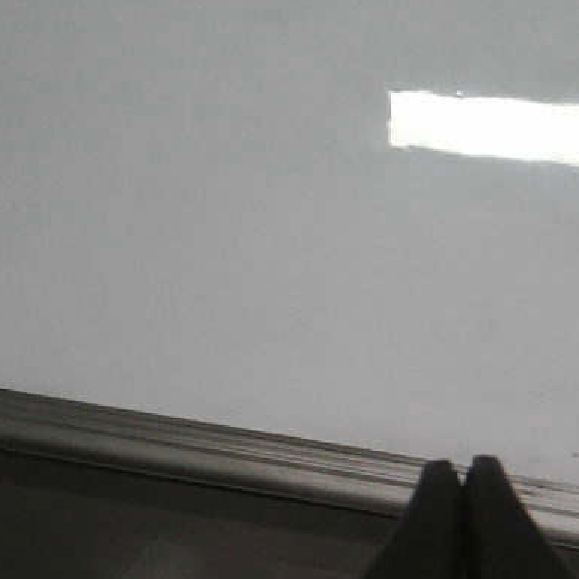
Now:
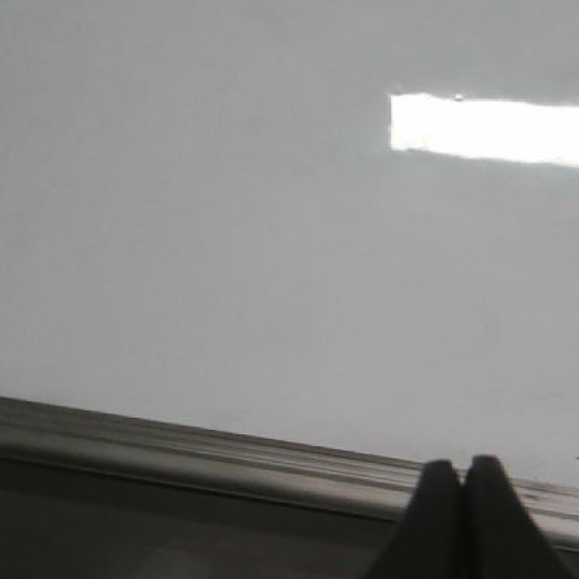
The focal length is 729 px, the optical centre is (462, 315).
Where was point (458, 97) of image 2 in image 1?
[459, 94]
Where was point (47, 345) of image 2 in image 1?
[42, 336]
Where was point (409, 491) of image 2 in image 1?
[406, 488]
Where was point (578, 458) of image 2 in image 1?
[574, 455]
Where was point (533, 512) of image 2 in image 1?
[530, 509]
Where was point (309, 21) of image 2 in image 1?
[310, 13]
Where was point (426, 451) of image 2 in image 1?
[421, 445]
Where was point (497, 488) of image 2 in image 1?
on the gripper
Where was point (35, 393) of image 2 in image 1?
[30, 383]
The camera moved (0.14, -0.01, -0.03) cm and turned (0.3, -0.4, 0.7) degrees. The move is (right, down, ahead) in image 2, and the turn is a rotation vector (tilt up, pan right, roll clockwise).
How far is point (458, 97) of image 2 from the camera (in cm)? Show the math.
In image 1: (459, 94)
Lens distortion: small
With the camera's turn undone = (459, 94) rotated by (-0.3, 0.4, -0.7) degrees = (461, 98)
Shift in x = 461 − 458 = 3 px, too small to triangulate
Estimated depth ≈ 31.4 cm
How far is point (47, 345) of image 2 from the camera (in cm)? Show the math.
In image 1: (42, 336)
Lens distortion: small
With the camera's turn undone = (42, 336) rotated by (-0.3, 0.4, -0.7) degrees = (49, 345)
Shift in x = 49 − 47 = 2 px, too small to triangulate
Estimated depth ≈ 29.3 cm
